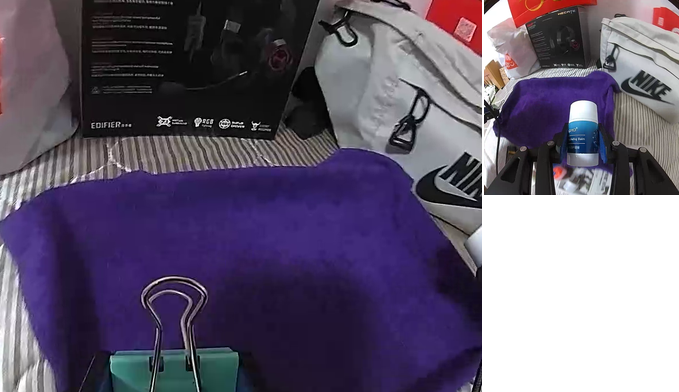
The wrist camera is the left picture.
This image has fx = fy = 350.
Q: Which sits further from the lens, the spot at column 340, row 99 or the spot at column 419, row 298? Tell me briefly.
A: The farther one is the spot at column 340, row 99.
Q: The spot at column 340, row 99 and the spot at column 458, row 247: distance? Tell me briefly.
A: 21.8 cm or so.
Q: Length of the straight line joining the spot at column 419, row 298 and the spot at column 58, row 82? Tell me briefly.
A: My estimate is 35.9 cm.
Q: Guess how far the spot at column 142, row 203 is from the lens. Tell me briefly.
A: 23.8 cm or so.
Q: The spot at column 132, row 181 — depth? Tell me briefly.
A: 23.6 cm from the camera.
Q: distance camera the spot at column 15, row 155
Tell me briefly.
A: Its depth is about 25.2 cm.
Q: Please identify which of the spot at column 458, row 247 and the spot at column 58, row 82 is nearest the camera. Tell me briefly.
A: Closer: the spot at column 58, row 82
